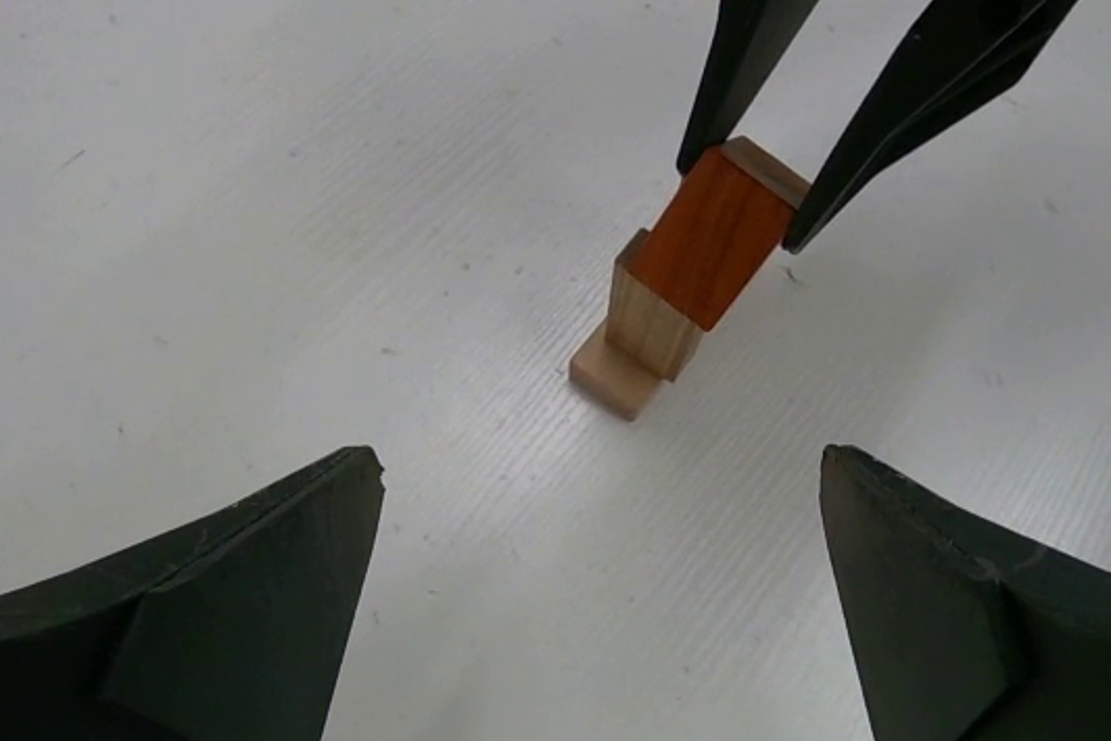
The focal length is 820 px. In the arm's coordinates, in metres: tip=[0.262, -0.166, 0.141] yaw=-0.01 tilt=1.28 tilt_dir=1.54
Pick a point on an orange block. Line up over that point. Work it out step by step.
Orange block: pixel (729, 211)
Going straight down, the gripper lands at: (583, 574)
Offset right in the image: about 0.036 m
Offset up in the image: about 0.079 m
Image right, in the arm's axes = (cos(yaw), sin(yaw)) = (cos(-0.01), sin(-0.01)) = (1.000, -0.010)
Image up, in the arm's axes = (-sin(yaw), cos(yaw)) = (0.010, 1.000)
Move = offset right * image right + offset up * image up = 0.036 * (1.000, -0.010) + 0.079 * (0.010, 1.000) = (0.037, 0.079) m
Goal = tip + move = (0.262, -0.166) + (0.037, 0.079) = (0.299, -0.087) m
Length of the move = sqrt(0.037^2 + 0.079^2) = 0.087 m
Already lined up (within 0.02 m)? 0.087 >= 0.02, so no
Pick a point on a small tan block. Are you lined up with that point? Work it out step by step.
Small tan block: pixel (604, 372)
Going straight down, the gripper lands at: (583, 574)
Offset right in the image: about 0.006 m
Offset up in the image: about 0.066 m
Image right, in the arm's axes = (cos(yaw), sin(yaw)) = (cos(-0.01), sin(-0.01)) = (1.000, -0.010)
Image up, in the arm's axes = (-sin(yaw), cos(yaw)) = (0.010, 1.000)
Move = offset right * image right + offset up * image up = 0.006 * (1.000, -0.010) + 0.066 * (0.010, 1.000) = (0.007, 0.066) m
Goal = tip + move = (0.262, -0.166) + (0.007, 0.066) = (0.269, -0.100) m
Length of the move = sqrt(0.007^2 + 0.066^2) = 0.066 m
Lined up (within 0.02 m)? 0.066 >= 0.02, so no
